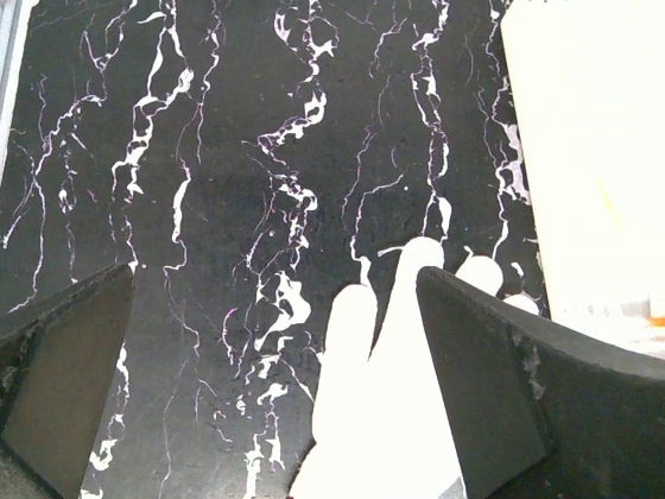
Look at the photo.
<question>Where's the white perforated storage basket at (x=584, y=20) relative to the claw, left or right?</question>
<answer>Right</answer>
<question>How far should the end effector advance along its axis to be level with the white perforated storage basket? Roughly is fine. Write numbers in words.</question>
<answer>Two hundred fifty-four millimetres</answer>
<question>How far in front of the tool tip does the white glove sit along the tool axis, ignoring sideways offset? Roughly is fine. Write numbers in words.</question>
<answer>Eleven millimetres</answer>
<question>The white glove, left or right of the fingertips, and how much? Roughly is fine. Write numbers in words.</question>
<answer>Right by seventy-two millimetres</answer>
